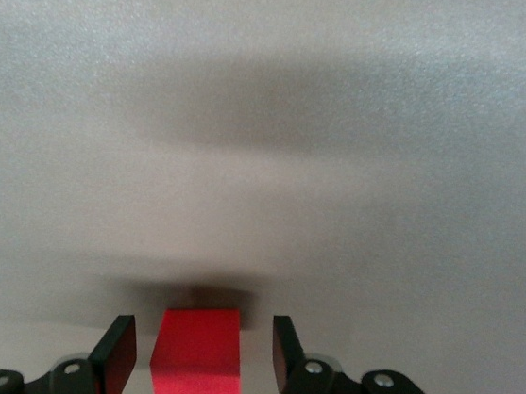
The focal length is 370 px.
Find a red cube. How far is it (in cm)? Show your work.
Pixel: (197, 367)
Edge pixels: (150, 368), (239, 368)
Size in the image = 239 − 150 = 89 px
Physical size ≈ 3.4 cm
Distance from the camera = focal length × physical size ÷ size in the image = 370 × 3.4 ÷ 89 = 14.1 cm
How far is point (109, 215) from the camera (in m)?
0.151
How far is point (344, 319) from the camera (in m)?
0.166
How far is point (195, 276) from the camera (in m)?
0.160
